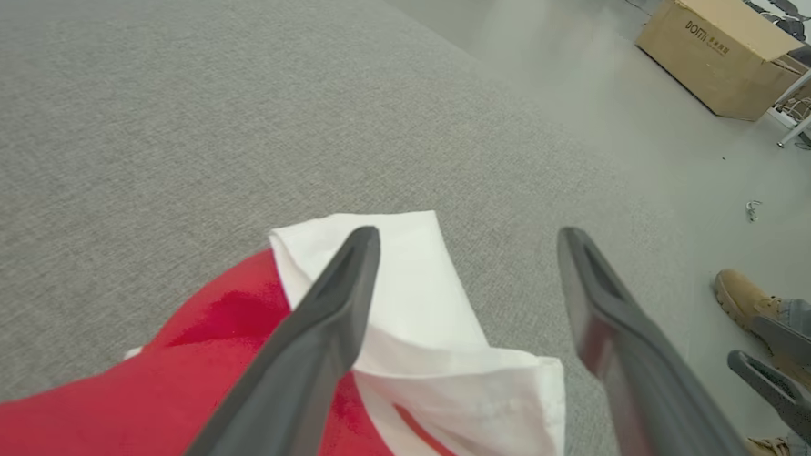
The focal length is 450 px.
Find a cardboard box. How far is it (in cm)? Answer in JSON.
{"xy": [718, 48], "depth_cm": 193.5}
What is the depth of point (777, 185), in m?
1.739
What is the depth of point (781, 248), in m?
1.376
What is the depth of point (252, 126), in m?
0.242
